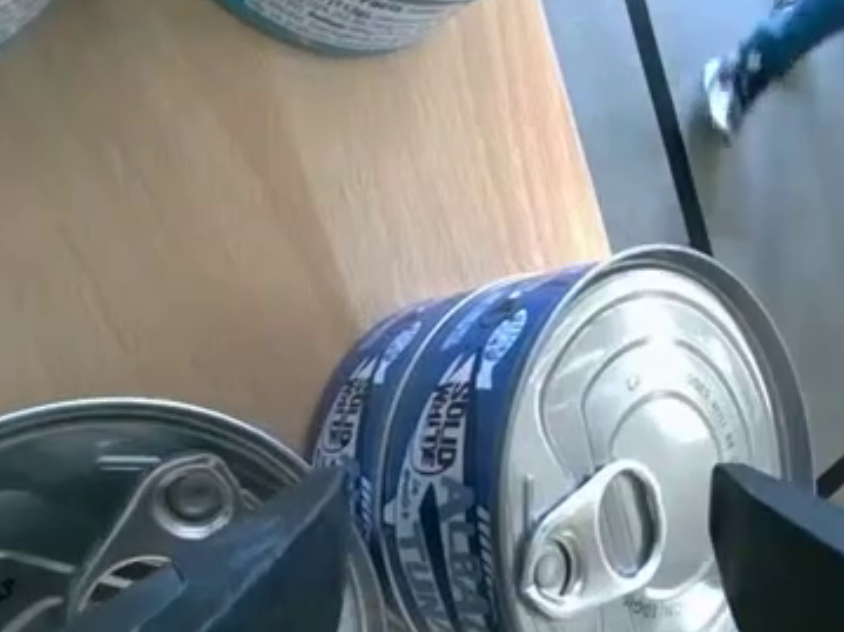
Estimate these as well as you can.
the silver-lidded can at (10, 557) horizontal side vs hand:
Left.
